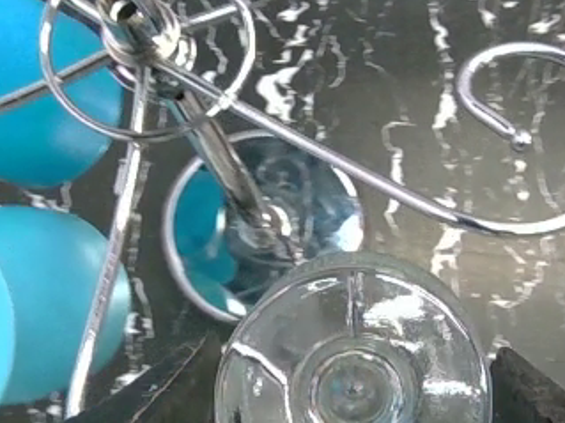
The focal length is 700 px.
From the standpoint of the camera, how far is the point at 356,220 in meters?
0.49

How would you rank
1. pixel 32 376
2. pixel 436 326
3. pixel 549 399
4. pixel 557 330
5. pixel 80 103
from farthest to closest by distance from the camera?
pixel 557 330 → pixel 80 103 → pixel 32 376 → pixel 436 326 → pixel 549 399

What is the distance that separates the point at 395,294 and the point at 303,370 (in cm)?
2.4

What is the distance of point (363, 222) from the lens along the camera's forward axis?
0.50m

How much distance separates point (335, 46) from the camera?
52.7 cm

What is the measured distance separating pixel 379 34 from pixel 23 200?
0.941 feet

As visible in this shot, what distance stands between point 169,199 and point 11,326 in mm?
333

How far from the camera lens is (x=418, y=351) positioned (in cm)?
13.2

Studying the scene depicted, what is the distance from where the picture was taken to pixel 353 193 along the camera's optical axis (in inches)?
19.39

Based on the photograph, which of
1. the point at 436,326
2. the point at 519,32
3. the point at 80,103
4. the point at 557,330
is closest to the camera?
the point at 436,326

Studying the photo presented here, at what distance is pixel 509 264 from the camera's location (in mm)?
486

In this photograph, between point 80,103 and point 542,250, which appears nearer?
point 80,103

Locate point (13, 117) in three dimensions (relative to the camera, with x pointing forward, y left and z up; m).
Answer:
(0.290, 0.105, 0.036)

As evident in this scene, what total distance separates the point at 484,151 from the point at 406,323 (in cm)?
39.5

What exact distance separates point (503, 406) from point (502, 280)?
1.276 feet

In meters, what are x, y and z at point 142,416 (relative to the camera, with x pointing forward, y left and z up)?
(0.099, 0.020, -0.029)

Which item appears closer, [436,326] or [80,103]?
[436,326]

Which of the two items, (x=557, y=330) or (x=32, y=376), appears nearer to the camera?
(x=32, y=376)

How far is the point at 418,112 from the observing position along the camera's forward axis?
20.19 inches

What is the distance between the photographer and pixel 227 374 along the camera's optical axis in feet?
0.46

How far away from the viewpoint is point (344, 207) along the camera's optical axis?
0.49m

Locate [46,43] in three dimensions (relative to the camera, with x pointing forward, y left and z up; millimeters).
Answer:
(193, 61, 44)

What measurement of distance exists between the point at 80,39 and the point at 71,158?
2.00 inches
